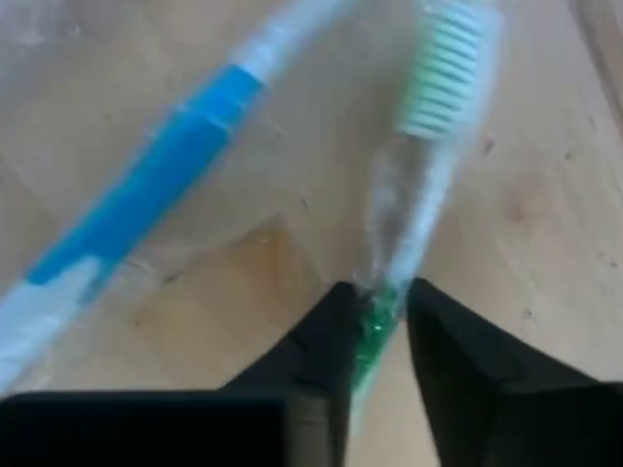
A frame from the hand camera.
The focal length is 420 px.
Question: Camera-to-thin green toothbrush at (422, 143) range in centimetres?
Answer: 8.8 centimeters

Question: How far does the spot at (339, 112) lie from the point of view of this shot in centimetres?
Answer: 8.6 centimeters

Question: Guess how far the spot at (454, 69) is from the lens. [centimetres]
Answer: 8.4 centimeters

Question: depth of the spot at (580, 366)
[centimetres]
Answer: 10.8 centimeters

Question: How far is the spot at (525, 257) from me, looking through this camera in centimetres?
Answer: 9.8 centimeters

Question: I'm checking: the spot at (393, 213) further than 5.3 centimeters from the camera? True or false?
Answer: true

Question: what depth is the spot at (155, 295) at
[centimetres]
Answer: 9.3 centimeters

